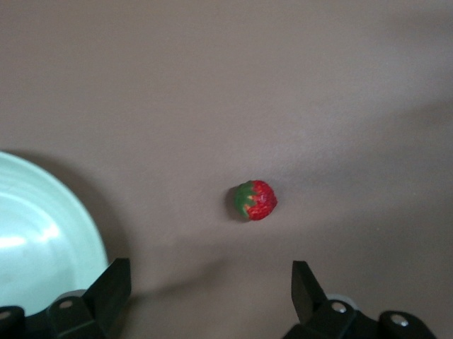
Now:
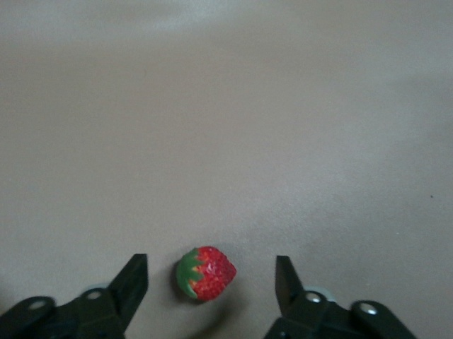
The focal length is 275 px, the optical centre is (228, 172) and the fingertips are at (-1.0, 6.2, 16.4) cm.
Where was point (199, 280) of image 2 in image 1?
[252, 206]
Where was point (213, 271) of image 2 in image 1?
[264, 201]
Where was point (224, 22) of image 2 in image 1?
out of view
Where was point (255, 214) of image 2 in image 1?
[298, 159]
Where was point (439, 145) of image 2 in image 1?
out of view
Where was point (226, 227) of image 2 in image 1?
[274, 166]
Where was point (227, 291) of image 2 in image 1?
[270, 216]
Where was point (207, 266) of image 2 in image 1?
[260, 197]
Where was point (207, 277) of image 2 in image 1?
[259, 204]
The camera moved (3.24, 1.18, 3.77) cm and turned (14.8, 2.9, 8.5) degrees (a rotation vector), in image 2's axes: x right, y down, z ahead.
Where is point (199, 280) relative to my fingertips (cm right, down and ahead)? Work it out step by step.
Match in image 1: (252, 206)
Lens distortion: small
Without the rotation = (252, 206) rotated by (-14.8, -2.9, -8.5) degrees = (250, 278)
Parallax in x = 250 − 199 = 51 px
Pixels from centre = 250 − 228 = 22 px
Depth = (focal length × move right − pixels from centre × move ahead) ÷ parallax = (275 × 3.24 − 22 × 3.77) ÷ 51 = (891 − 82.94) ÷ 51 = 808.06 ÷ 51 = 15.8 cm
Right of the camera = (x − centre x) × depth ÷ focal length = (199 − 228) × 15.8 ÷ 275 = -1.7 cm
Down from the camera = (y − centre y) × depth ÷ focal length = (280 − 172) × 15.8 ÷ 275 = 6.2 cm
Offset = (right, down, depth) − fingertips = (-1.7, 6.2, 15.8) − (-1.0, 6.2, 16.4) = (-0.7, 0.0, -0.6) cm
Between the fingers? yes
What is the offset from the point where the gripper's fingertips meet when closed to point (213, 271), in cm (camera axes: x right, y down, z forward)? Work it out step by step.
Match in image 1: (264, 201)
Lens distortion: small
Without the rotation = (264, 201) rotated by (-14.8, -2.9, -8.5) degrees = (261, 271)
Parallax in x = 261 − 213 = 48 px
Pixels from centre = 261 − 228 = 33 px
Depth = (focal length × move right − pixels from centre × move ahead) ÷ parallax = (275 × 3.24 − 33 × 3.77) ÷ 48 = (891 − 124.41) ÷ 48 = 766.59 ÷ 48 = 16.0 cm
Right of the camera = (x − centre x) × depth ÷ focal length = (213 − 228) × 16.0 ÷ 275 = -0.9 cm
Down from the camera = (y − centre y) × depth ÷ focal length = (271 − 172) × 16.0 ÷ 275 = 5.8 cm
Offset = (right, down, depth) − fingertips = (-0.9, 5.8, 16.0) − (-1.0, 6.2, 16.4) = (0.1, -0.4, -0.4) cm
Between the fingers? yes
